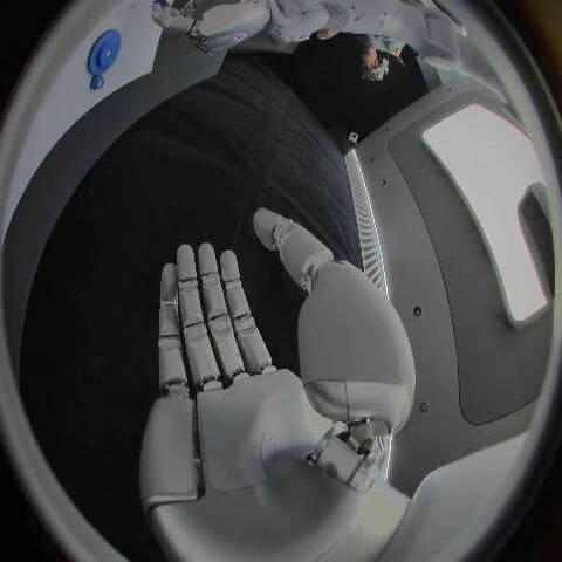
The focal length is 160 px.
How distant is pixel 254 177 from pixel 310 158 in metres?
0.89

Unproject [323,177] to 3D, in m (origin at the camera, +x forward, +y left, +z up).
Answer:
(1.510, -0.503, 0.889)

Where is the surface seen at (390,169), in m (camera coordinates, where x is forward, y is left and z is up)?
(1.572, -1.511, 1.192)

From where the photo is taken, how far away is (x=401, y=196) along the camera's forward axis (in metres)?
1.43

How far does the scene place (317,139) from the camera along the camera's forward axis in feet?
5.53

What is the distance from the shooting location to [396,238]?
1465 millimetres

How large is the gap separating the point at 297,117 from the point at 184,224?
1778mm

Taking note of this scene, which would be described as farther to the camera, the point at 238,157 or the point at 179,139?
the point at 238,157

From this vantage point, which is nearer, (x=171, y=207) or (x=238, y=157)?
(x=171, y=207)

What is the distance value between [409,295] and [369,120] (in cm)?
215.6

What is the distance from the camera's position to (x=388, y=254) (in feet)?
5.03

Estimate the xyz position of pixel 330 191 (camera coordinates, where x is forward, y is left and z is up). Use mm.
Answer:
(1537, -580, 772)

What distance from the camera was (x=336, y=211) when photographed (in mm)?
1525

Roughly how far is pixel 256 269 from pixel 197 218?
336mm

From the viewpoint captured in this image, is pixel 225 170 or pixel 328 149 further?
pixel 328 149

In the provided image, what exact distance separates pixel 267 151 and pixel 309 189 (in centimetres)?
45.0

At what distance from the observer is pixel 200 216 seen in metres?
0.62

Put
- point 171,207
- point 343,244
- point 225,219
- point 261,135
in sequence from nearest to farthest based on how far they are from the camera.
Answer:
point 171,207 → point 225,219 → point 261,135 → point 343,244

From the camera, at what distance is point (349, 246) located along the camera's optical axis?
5.049ft

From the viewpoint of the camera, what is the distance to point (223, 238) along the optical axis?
2.217 ft

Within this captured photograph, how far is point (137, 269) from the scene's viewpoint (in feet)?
1.39

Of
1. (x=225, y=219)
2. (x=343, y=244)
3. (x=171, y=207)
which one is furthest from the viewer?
(x=343, y=244)

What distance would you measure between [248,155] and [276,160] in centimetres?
25.9
